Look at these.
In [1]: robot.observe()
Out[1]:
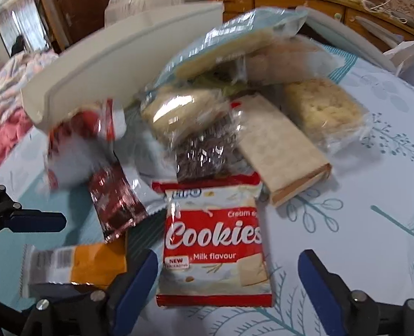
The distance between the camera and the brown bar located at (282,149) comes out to 155 mm.
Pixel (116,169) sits 174 mm from the camera.
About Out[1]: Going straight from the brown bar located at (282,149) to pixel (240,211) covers 61 mm.
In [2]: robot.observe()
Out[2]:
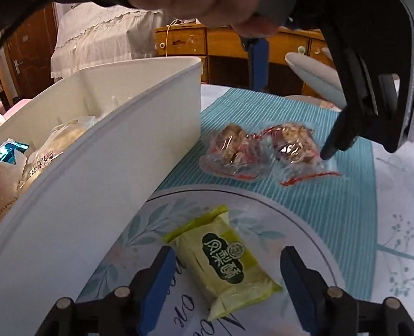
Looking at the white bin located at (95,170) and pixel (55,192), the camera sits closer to pixel (55,192).
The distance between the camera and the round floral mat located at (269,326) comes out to 98 mm.
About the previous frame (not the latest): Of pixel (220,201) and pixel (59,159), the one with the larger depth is pixel (59,159).
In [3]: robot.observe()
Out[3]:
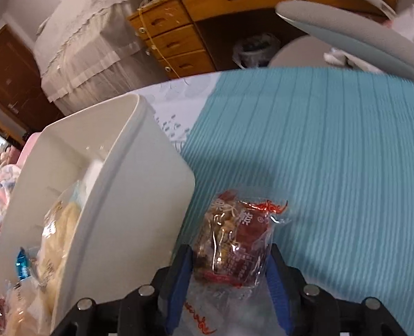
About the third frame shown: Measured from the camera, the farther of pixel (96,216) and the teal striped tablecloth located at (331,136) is the teal striped tablecloth located at (331,136).
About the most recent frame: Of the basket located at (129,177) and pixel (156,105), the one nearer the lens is the basket located at (129,177).
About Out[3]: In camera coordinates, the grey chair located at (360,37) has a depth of 144 mm.
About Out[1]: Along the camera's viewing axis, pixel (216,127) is 173 mm out.
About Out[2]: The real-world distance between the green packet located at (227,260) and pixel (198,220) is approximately 38 mm.
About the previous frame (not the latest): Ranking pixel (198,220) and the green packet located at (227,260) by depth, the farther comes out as pixel (198,220).
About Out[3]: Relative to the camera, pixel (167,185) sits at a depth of 138 mm.
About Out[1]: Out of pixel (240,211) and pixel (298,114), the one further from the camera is pixel (298,114).
